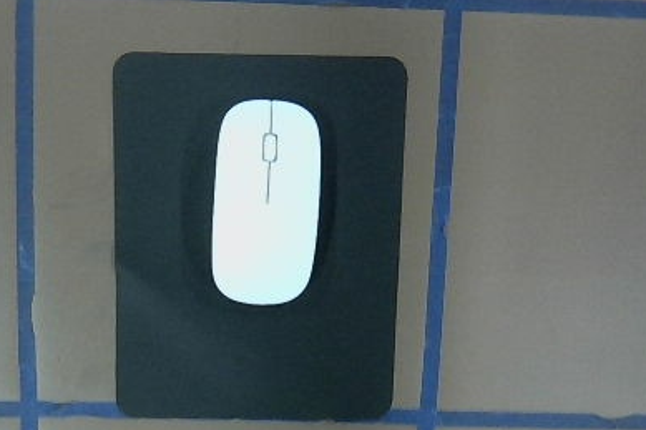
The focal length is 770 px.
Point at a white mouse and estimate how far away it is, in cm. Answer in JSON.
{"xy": [268, 170], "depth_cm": 42.0}
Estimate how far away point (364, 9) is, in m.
0.428
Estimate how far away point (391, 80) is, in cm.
43.4
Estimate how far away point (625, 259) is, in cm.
45.4
